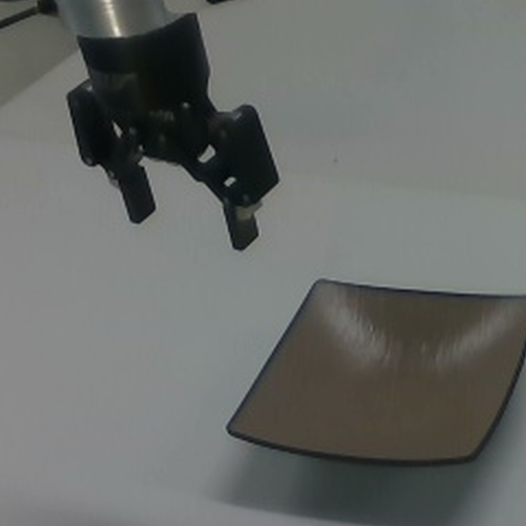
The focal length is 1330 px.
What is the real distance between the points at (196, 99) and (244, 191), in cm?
6.5
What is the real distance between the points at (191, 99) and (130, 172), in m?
0.111
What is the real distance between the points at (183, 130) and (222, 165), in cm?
3.5
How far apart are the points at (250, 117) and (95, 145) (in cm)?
13.5
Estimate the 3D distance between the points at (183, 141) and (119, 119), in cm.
5.3
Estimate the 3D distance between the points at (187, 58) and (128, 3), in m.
0.059
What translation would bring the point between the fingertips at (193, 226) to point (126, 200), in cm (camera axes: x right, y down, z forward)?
-4.8, -1.8, 0.4
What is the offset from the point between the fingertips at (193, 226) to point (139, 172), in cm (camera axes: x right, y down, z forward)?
-3.9, -3.8, 0.5
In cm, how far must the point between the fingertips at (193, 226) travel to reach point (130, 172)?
5.8
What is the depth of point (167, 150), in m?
0.855
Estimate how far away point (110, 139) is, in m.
0.925
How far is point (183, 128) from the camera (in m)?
0.847
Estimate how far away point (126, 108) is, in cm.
82.4
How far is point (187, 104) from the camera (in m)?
0.834
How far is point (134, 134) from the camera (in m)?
0.863
